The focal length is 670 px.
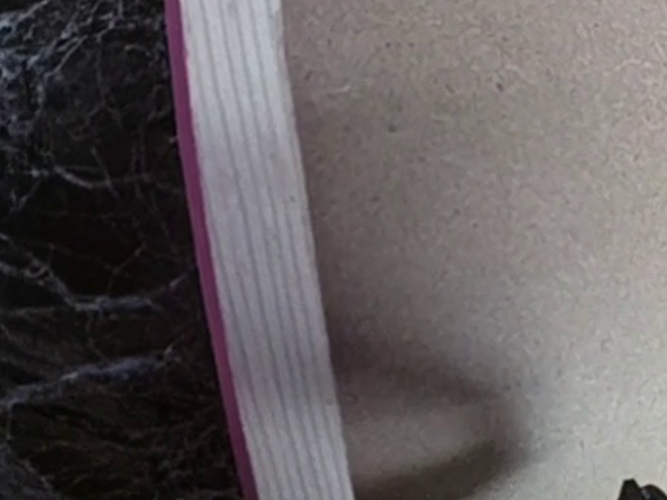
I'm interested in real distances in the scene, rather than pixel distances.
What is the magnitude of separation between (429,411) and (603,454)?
0.043 m

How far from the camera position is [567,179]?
0.380 feet

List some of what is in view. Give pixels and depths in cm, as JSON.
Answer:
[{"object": "pale striped rail", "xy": [256, 256], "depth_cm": 10.3}, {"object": "board", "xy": [654, 99], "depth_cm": 12.0}]

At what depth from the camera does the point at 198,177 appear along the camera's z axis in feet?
0.339

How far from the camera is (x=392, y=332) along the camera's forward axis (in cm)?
10.9

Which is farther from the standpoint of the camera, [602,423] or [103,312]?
[602,423]

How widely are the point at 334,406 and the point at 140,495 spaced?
0.037m

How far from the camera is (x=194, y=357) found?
0.108 metres

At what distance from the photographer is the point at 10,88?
0.307 ft

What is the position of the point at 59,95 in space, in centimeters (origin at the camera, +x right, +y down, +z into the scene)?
(-4.3, -2.3, 9.6)

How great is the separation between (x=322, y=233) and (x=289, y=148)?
14 millimetres

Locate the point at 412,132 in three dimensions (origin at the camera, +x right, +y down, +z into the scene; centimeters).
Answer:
(1.3, -1.9, 10.7)

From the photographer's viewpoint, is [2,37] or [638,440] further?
[638,440]

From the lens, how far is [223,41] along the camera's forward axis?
0.325 ft

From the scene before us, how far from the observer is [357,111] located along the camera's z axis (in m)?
0.105

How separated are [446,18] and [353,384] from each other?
0.063 meters

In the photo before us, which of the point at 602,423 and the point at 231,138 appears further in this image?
the point at 602,423

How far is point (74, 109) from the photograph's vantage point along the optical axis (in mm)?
97
